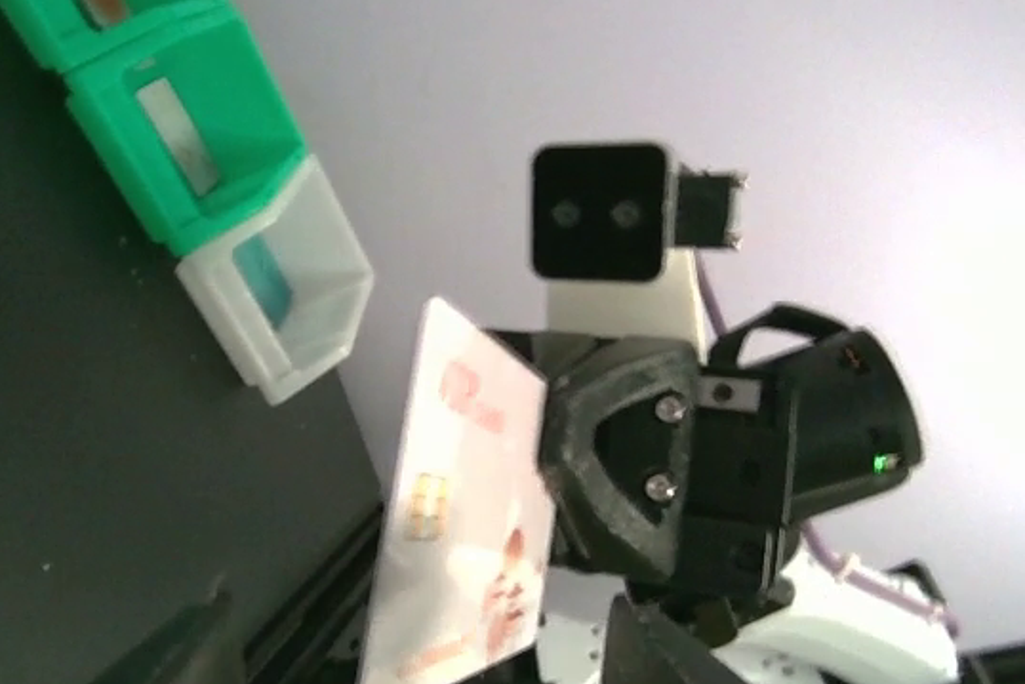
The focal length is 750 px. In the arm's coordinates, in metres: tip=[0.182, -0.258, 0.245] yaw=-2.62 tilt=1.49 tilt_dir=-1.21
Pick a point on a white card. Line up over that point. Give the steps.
White card: at (460, 578)
Going straight down, the gripper lands at: (411, 643)
Gap right in the image ≈ 0.007 m
Gap up in the image ≈ 0.014 m
Image right, in the arm's axes = (cos(yaw), sin(yaw)) = (cos(-2.62), sin(-2.62)) = (-0.867, -0.498)
Image up, in the arm's axes = (-sin(yaw), cos(yaw)) = (0.498, -0.867)
Move = gap right × image right + gap up × image up = 0.007 × (-0.867, -0.498) + 0.014 × (0.498, -0.867) = (0.001, -0.016) m
Goal = tip + move = (0.182, -0.258) + (0.001, -0.016) = (0.183, -0.274) m
Distance to move = √(0.001² + (-0.016)²) = 0.016 m
Lined up to begin with (within 0.02 m)? 0.016 < 0.02, so yes
